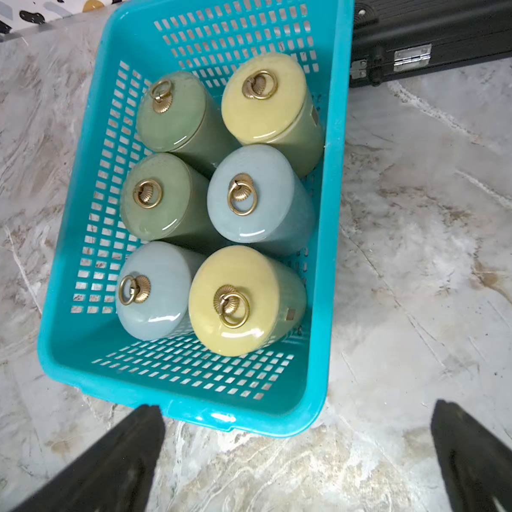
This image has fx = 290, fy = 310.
Were the photo reflected across its horizontal midline, where would the black case at column 411, row 36 end up, right or left? Right.
Where would the black case at column 411, row 36 land, bottom or top, once the image is given a quarter-turn clockwise? Bottom.
